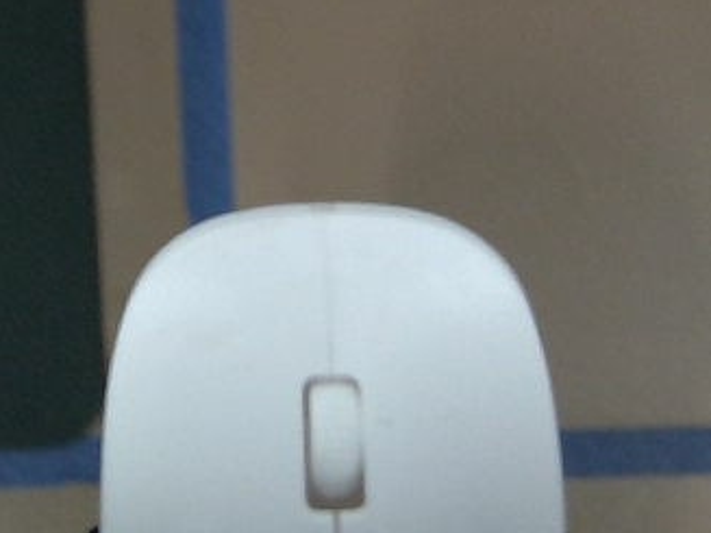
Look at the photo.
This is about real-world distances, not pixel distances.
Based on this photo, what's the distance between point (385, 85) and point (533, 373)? ~8.2 centimetres
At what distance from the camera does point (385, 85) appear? Somewhere near 19.7 centimetres.
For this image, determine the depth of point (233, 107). 19.4 centimetres, roughly.
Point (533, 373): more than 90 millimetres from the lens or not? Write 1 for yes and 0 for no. 1
